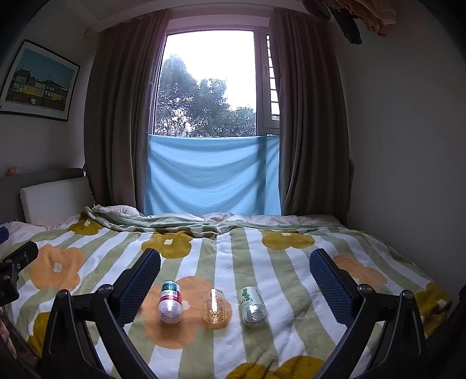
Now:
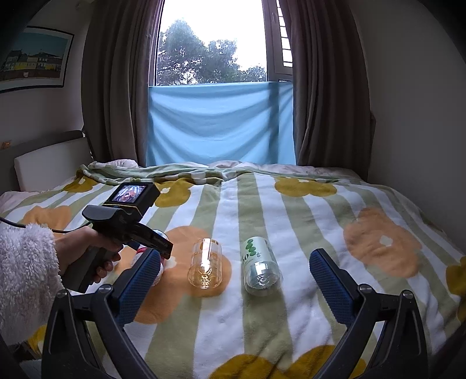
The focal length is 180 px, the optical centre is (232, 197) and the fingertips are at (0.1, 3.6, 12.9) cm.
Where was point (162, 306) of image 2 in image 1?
[184, 336]
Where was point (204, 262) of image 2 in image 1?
[213, 306]
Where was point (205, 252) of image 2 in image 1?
[213, 299]
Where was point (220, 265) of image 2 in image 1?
[225, 307]
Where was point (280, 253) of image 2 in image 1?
[266, 296]
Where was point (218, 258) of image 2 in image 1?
[223, 302]
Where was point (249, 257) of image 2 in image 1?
[245, 301]
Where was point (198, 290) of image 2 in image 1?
[210, 324]
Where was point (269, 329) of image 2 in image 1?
[261, 347]
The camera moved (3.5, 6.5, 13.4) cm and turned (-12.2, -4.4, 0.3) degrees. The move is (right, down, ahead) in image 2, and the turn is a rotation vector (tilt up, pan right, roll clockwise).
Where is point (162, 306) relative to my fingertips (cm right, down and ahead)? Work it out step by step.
In image 1: (184, 336)
Lens distortion: noticeable, but triangulation still works here
Corrected for the turn = (184, 336) rotated by (12.2, 4.4, -0.3) degrees = (204, 281)
Shift in x = 204 - 162 = 42 px
Pixels from centre = 204 - 232 = -28 px
Depth = (focal length * move right - pixels from centre * move ahead) / shift = (180 * 3.5 - (-28) * 13.4) / 42 = (630 - (-375.2)) / 42 = 1005.2 / 42 = 23.9 cm
Right of the camera: about -11.5 cm
Down from the camera: about 17.9 cm
From the fingertips = (right, down, depth) - fingertips = (-11.5, 17.9, 23.9) - (0.1, 3.6, 12.9) = (-11.6, 14.3, 11.0) cm
Would closing now pinch that exact spot? no
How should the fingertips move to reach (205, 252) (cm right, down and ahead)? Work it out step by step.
In image 1: (213, 299)
Lens distortion: noticeable, but triangulation still works here
Corrected for the turn = (213, 299) rotated by (12.2, 4.4, -0.3) degrees = (228, 253)
Shift in x = 228 - 205 = 23 px
Pixels from centre = 228 - 232 = -4 px
Depth = (focal length * move right - pixels from centre * move ahead) / shift = (180 * 3.5 - (-4) * 13.4) / 23 = (630 - (-53.6)) / 23 = 683.6 / 23 = 29.7 cm
Right of the camera: about -4.8 cm
Down from the camera: about 9.6 cm
From the fingertips = (right, down, depth) - fingertips = (-4.8, 9.6, 29.7) - (0.1, 3.6, 12.9) = (-4.9, 6.0, 16.8) cm
Would closing now pinch that exact spot? no
